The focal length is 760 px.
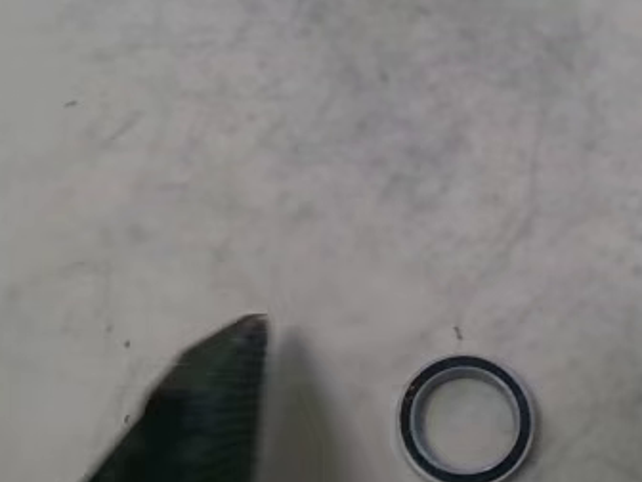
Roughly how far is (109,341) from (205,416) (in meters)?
0.043

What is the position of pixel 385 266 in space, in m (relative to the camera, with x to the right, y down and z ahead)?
(0.010, 0.004, 0.120)

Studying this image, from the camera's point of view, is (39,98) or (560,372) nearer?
(560,372)

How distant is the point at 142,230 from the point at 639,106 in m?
0.089

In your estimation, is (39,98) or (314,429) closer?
(314,429)

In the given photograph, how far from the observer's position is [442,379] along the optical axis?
0.109 meters

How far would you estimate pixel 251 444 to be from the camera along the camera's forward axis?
0.089 metres

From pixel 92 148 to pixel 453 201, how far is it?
0.064 meters

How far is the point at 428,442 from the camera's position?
0.106 m

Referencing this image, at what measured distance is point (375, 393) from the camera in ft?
0.362

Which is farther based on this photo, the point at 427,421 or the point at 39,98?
the point at 39,98

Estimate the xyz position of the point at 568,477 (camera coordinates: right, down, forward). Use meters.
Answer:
(0.034, 0.033, 0.101)

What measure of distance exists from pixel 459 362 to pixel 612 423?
2.3 cm

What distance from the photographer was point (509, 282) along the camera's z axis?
117mm

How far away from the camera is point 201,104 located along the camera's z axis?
0.458ft

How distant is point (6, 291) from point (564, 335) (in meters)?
0.087

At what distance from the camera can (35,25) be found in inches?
6.01

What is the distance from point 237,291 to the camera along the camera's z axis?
12.1cm

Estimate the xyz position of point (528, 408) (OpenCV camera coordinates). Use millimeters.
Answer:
(29, 24, 104)

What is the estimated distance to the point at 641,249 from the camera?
4.61 inches
